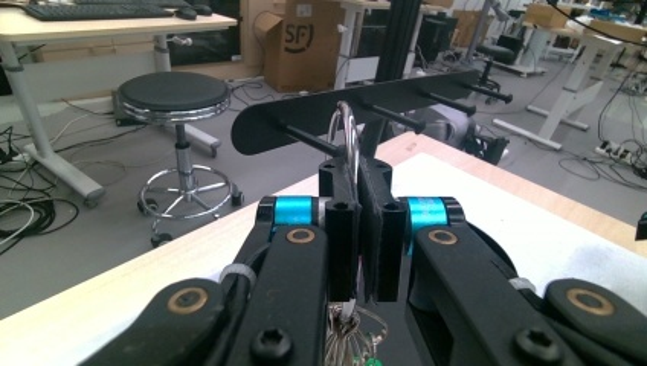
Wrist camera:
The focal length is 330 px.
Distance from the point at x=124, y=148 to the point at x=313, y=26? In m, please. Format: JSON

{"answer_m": 1.5}

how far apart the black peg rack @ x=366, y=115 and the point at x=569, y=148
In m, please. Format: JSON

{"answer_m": 2.7}

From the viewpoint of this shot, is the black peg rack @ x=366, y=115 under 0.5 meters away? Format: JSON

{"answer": true}

